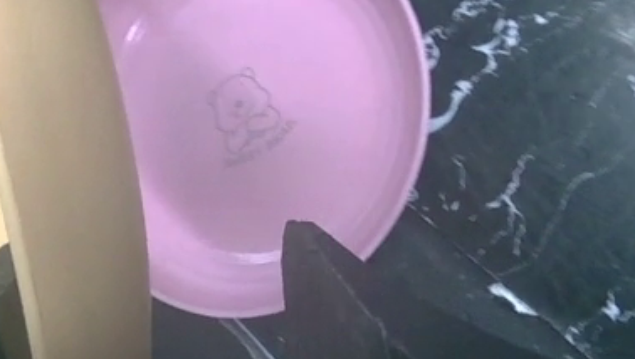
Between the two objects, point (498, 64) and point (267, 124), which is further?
point (267, 124)

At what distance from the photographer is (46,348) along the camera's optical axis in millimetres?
82

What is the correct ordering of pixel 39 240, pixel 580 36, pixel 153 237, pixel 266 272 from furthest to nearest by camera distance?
pixel 153 237
pixel 266 272
pixel 580 36
pixel 39 240

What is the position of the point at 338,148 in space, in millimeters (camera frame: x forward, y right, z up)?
(343, 8, 15)

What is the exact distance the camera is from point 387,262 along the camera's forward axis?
345mm

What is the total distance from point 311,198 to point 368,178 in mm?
31

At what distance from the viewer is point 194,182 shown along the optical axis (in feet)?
1.215

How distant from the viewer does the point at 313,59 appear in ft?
1.147

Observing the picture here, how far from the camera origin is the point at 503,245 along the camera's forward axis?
328 mm

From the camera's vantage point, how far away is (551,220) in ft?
1.057

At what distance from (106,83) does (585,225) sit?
0.266 m

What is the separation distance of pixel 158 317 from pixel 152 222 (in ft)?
0.173

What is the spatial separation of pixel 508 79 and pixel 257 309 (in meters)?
0.149

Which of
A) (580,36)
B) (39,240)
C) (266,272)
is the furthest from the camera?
(266,272)

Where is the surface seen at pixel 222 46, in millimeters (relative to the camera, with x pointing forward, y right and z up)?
(368, -49, 68)

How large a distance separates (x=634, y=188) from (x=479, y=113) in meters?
0.065

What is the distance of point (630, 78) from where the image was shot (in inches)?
12.33

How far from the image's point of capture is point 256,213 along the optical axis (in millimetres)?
356

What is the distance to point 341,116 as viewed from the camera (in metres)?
0.343

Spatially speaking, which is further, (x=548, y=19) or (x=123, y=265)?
(x=548, y=19)

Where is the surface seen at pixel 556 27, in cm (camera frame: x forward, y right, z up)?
(32.3, 9.7, 6.4)

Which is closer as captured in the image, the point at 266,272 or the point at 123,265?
the point at 123,265
